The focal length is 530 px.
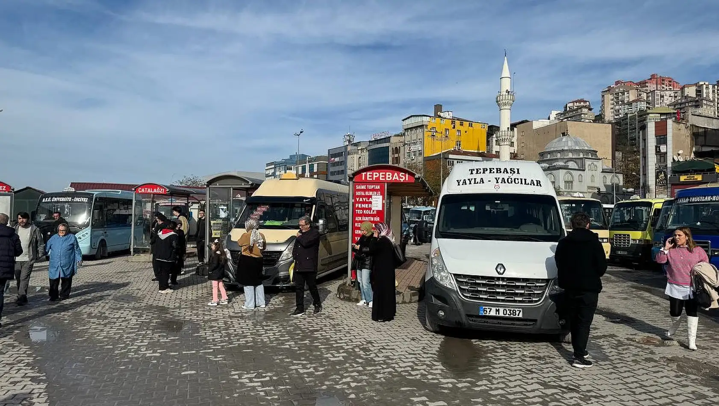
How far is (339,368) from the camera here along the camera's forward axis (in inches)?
260

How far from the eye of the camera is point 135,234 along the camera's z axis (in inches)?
883

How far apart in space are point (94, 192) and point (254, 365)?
17.5 m

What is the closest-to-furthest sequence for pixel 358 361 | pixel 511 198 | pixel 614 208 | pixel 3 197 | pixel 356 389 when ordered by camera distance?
pixel 356 389 → pixel 358 361 → pixel 511 198 → pixel 3 197 → pixel 614 208

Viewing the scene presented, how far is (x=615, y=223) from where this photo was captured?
21.2m

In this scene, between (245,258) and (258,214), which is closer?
(245,258)

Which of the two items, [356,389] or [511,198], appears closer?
[356,389]

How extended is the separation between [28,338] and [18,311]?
2530mm

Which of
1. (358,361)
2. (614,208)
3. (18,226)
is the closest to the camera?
(358,361)

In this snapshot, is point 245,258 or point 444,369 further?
point 245,258

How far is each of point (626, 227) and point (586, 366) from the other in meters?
15.0

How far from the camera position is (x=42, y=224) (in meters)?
20.4

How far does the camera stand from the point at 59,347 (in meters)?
7.54

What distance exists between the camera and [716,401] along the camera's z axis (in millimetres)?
5590

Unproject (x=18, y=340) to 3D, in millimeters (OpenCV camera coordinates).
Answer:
(-5074, 2049, 7934)

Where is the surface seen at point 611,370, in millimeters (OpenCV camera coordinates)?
(3162, 2103, 6707)

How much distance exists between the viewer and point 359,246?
33.8 ft

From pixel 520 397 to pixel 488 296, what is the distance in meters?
1.91

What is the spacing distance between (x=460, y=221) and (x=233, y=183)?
9.49 meters

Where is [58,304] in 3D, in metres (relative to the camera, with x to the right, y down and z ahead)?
(-6.16, 2.08, 10.91)

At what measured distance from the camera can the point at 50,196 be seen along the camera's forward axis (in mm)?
21312

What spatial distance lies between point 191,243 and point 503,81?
2050 inches

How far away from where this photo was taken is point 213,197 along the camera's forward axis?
827 inches
